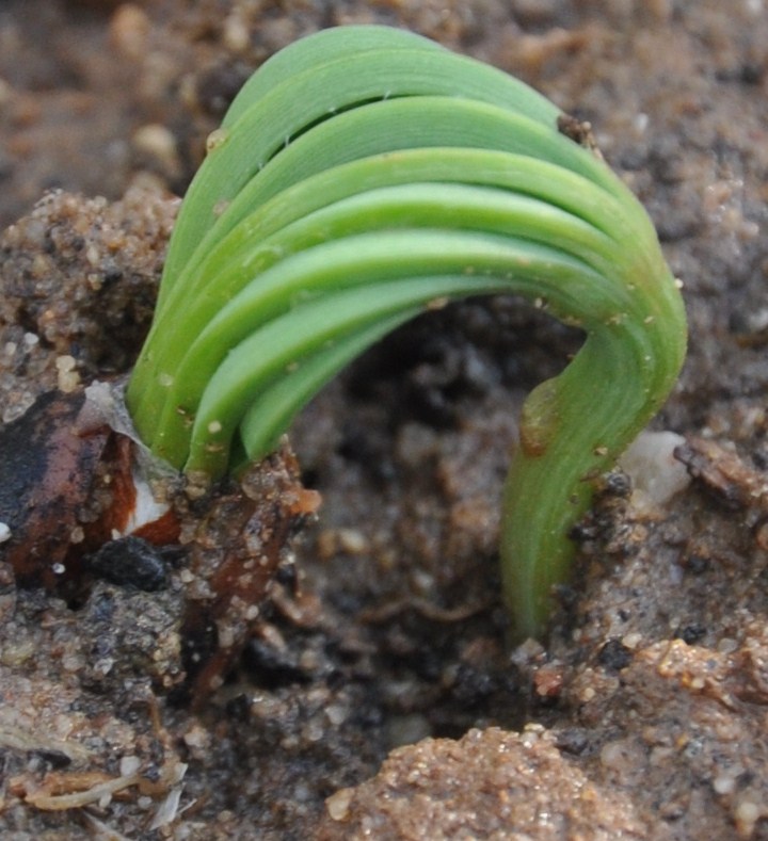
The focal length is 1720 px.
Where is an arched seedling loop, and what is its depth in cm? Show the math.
Location: (396, 244)
Edges: (191, 189), (677, 372)
Size in the image = √((677 − 191)² + (372 − 189)²) = 519 px
True size ≈ 2.1 cm
Depth = focal length × true size / size in the image = 1720 × 2.1 / 519 = 7.0 cm
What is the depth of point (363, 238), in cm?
6.5
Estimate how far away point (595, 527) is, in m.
0.081
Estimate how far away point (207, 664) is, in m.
0.080
